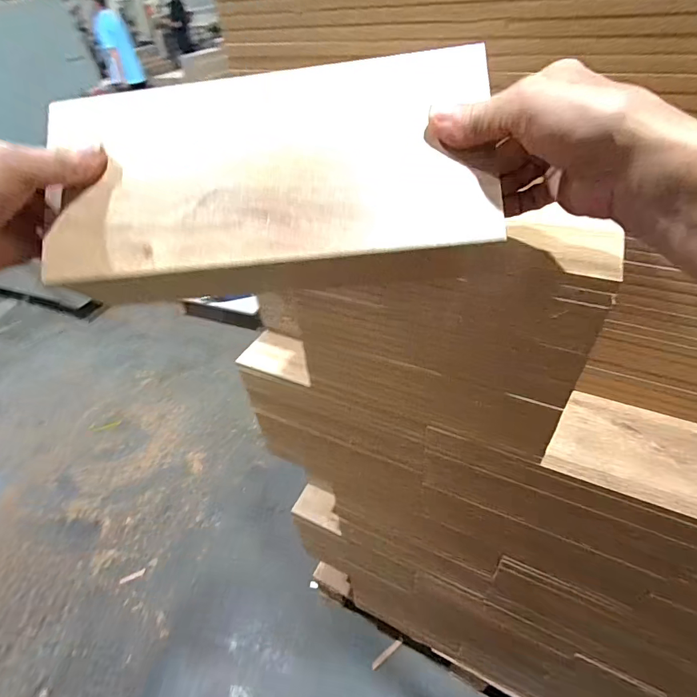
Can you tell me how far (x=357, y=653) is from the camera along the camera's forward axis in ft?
4.329

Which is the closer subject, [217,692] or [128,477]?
[217,692]

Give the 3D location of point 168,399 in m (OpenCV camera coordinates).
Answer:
(-0.968, 0.275, 2.212)

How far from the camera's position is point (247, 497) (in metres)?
1.733

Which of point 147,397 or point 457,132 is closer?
point 457,132

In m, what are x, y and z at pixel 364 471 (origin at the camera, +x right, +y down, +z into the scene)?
(0.030, 0.228, 0.763)

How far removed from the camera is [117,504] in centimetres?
177.6

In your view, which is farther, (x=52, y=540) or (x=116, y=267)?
(x=52, y=540)

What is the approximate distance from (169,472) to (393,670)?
120.4cm

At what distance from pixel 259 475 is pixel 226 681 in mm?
693

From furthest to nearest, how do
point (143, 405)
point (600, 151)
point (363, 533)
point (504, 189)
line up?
point (143, 405) → point (363, 533) → point (504, 189) → point (600, 151)

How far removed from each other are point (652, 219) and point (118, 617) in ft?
6.124

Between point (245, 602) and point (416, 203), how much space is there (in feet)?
5.238

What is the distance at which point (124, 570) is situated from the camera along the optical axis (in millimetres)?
1562

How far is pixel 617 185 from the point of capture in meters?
0.211

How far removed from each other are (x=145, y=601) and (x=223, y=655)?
1.203 ft

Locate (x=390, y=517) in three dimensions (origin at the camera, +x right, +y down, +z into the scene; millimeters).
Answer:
(78, 315, 767)

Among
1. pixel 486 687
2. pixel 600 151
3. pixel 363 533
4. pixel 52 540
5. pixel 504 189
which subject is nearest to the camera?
pixel 600 151

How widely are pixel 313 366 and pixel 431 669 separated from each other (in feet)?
4.023

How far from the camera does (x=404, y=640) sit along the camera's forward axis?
132.0 centimetres

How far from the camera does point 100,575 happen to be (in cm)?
155.2

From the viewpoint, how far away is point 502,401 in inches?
17.25

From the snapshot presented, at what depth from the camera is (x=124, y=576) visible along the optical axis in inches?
60.89
